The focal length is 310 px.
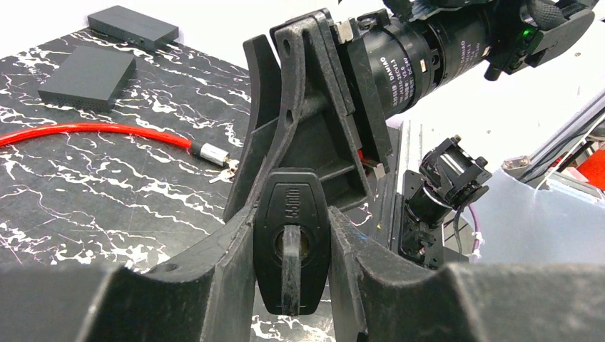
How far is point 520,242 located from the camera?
1.796 feet

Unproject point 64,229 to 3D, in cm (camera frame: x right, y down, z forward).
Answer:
(-27.6, 6.6, 36.2)

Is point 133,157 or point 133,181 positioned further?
point 133,157

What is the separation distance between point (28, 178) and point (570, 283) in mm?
523

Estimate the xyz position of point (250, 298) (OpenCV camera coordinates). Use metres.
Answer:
(-0.018, 0.048, 0.118)

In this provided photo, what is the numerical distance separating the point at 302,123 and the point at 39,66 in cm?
63.1

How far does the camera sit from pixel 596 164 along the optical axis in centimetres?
204.4

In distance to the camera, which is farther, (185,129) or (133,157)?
(185,129)

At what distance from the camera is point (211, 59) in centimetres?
71.6

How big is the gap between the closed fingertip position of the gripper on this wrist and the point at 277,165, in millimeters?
26

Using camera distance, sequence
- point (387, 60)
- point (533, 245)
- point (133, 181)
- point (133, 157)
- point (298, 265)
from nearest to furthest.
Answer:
point (298, 265), point (387, 60), point (133, 181), point (133, 157), point (533, 245)

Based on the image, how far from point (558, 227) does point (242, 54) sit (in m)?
0.775

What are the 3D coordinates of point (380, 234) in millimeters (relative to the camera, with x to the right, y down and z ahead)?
(132, 95, 487)

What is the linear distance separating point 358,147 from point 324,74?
46 mm

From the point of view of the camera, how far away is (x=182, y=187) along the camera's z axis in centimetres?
44.6

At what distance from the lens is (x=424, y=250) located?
18.41 inches

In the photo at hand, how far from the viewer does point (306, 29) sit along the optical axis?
0.133m

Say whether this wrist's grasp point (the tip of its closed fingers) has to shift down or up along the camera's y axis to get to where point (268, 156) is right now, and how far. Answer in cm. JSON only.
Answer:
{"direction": "up", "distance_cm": 2.7}

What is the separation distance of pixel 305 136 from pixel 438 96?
24.86 inches

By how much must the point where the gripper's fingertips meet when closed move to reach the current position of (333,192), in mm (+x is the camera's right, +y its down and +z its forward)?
(23, -7, 28)

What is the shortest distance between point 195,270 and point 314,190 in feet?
0.192

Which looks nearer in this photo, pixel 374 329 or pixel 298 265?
pixel 374 329

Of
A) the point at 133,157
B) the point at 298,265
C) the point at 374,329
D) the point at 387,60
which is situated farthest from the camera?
the point at 133,157

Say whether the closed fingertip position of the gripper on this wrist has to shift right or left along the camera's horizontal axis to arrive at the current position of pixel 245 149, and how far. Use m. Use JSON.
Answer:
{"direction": "left", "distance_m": 0.030}

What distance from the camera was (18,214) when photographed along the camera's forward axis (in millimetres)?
361

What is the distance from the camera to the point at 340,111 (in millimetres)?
151

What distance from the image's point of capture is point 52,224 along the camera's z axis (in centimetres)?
36.2
